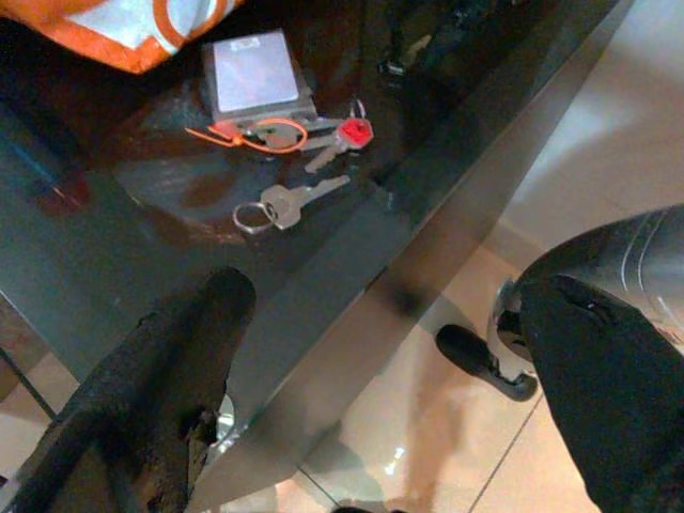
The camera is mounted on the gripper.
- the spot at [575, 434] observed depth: 77 millimetres
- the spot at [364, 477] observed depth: 698 millimetres
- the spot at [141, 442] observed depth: 60 millimetres
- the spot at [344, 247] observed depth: 254 millimetres
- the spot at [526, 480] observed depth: 701 millimetres
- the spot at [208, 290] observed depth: 83 millimetres
